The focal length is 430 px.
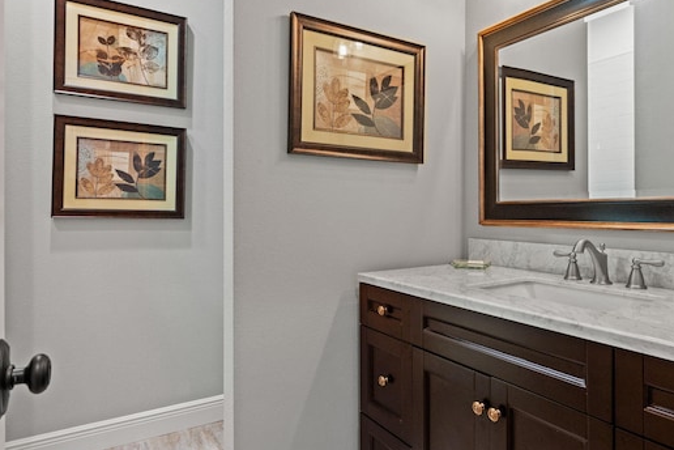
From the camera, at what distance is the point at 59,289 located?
7.22ft

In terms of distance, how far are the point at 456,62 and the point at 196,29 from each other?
1.47m

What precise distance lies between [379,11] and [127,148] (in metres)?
1.45

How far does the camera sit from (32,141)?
214 cm

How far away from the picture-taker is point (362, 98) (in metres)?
1.81

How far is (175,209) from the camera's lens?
8.04 feet

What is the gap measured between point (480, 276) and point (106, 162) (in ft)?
6.23

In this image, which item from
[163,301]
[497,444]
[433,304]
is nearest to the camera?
[497,444]

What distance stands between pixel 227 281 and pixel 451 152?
1191 millimetres

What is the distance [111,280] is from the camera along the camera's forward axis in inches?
90.9

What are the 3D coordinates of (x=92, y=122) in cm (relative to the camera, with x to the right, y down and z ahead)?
(-121, -51, 224)

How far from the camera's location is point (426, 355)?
1.41 m

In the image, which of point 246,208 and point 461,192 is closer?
point 246,208

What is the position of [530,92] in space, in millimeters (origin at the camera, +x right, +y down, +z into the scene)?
(824, -562, 1768)

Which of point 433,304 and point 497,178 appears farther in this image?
point 497,178

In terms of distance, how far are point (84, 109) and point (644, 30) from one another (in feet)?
7.99

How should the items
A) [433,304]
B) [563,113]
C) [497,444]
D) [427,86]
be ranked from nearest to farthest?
[497,444] → [433,304] → [563,113] → [427,86]

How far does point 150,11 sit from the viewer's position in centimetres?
237

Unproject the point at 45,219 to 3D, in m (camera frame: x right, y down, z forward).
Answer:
(-1.39, -0.03, 2.18)

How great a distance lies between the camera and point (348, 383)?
1803 mm

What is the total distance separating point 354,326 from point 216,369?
1.17 meters

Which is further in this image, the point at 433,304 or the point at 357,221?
the point at 357,221

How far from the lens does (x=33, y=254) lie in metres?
2.15
